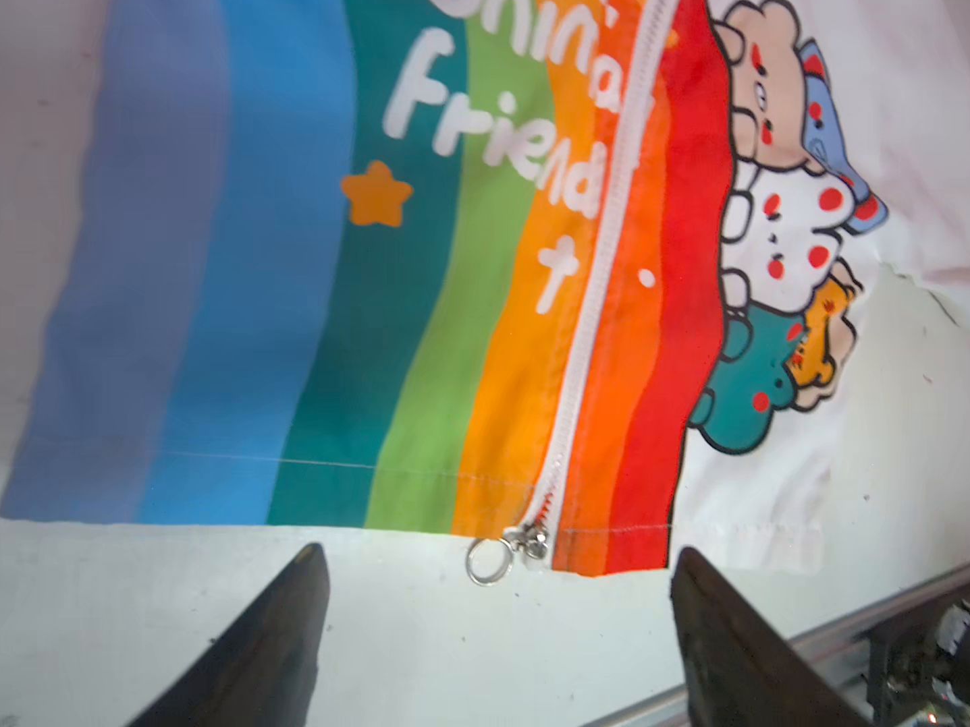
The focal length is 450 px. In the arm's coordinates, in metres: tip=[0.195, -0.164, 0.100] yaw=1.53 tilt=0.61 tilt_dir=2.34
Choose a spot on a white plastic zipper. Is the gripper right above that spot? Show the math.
White plastic zipper: at (528, 539)
Spot straight below the gripper: (395, 451)
Error right in the picture ≈ 0.060 m
Error up in the picture ≈ -0.047 m
Picture right, in the arm's axes = (cos(yaw), sin(yaw)) = (cos(1.53), sin(1.53)) = (0.041, 0.999)
Picture up, in the arm's axes = (-sin(yaw), cos(yaw)) = (-0.999, 0.041)
Move = error right × picture right + error up × picture up = 0.060 × (0.041, 0.999) + (-0.047) × (-0.999, 0.041) = (0.049, 0.058) m
New position = tip + move = (0.195, -0.164) + (0.049, 0.058) = (0.244, -0.106) m
Length of the move = √(0.049² + 0.058²) = 0.076 m
Lined up (within 0.02 m)? 0.076 ≥ 0.02, so no
